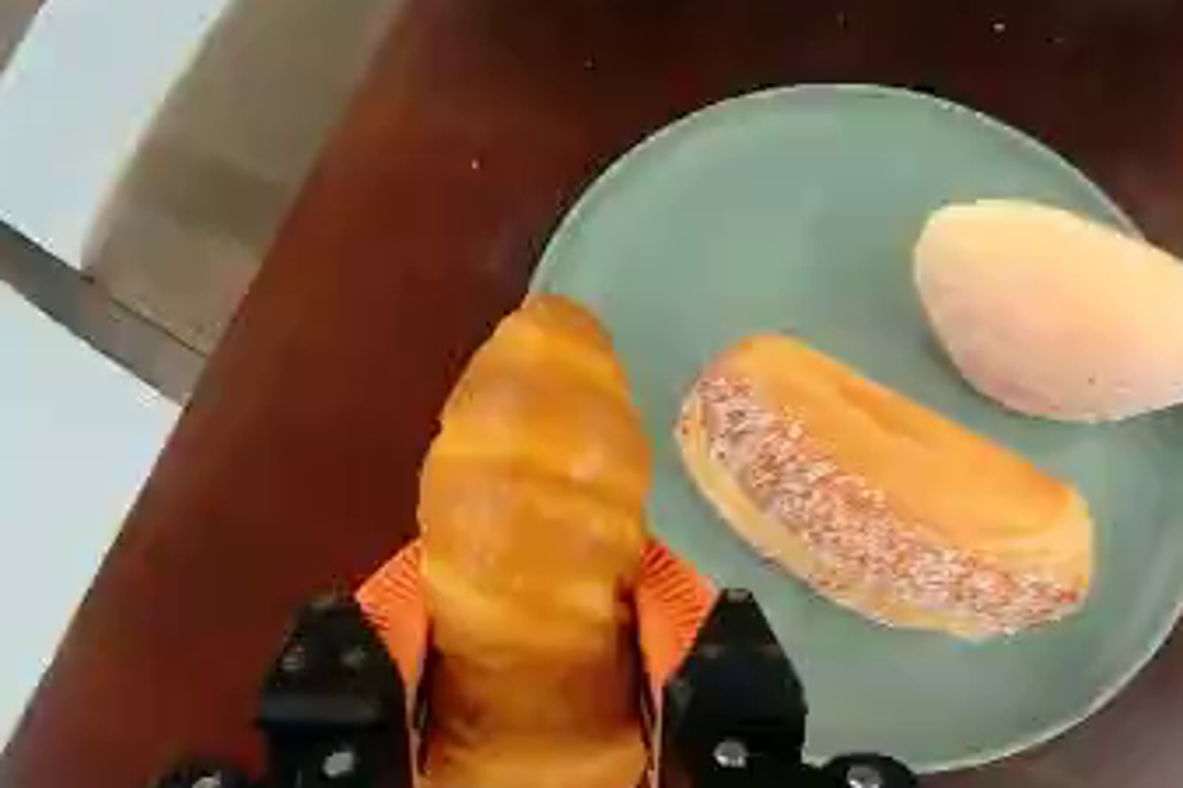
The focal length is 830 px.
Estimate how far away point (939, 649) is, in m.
0.30
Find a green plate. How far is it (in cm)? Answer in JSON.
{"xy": [782, 180], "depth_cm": 33.4}
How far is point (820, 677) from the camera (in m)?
0.29
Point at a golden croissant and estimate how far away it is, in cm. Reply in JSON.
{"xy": [540, 485], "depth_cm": 15.9}
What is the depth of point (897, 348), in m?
0.33
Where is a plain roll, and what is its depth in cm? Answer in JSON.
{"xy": [1079, 306], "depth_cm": 27.5}
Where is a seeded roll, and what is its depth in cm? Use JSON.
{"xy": [887, 499], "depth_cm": 25.3}
